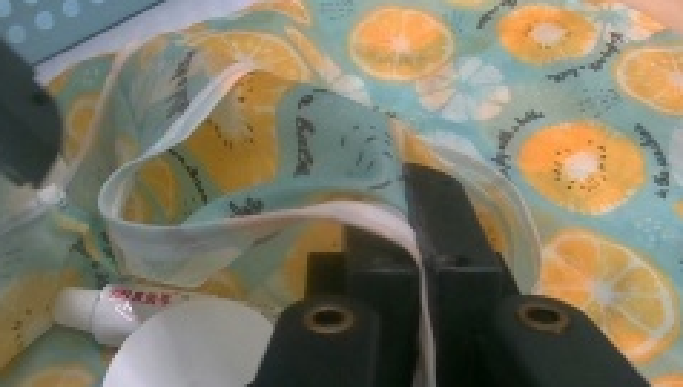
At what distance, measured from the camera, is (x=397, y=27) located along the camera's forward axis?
313mm

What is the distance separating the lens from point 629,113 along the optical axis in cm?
26.1

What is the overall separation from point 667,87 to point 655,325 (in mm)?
111

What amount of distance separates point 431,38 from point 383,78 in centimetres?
3.6

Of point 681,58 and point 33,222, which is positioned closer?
point 33,222

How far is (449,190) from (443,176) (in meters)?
0.012

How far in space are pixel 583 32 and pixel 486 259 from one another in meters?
0.247

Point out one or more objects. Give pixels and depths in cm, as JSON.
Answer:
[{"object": "tube", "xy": [121, 308], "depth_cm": 21.0}]

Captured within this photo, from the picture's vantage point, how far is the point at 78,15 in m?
0.316

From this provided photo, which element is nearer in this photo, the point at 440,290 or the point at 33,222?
the point at 440,290

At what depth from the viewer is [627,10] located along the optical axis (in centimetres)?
30.2

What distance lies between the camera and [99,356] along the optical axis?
22.0 centimetres

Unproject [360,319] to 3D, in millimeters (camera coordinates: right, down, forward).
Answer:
(2, 15, 73)

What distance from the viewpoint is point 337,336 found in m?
0.070

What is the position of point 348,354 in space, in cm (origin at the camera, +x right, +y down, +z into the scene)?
(0.1, 1.7, 6.7)

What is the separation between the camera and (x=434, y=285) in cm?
8.1

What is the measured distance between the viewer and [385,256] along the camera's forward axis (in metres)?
0.088

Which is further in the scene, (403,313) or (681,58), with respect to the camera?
(681,58)
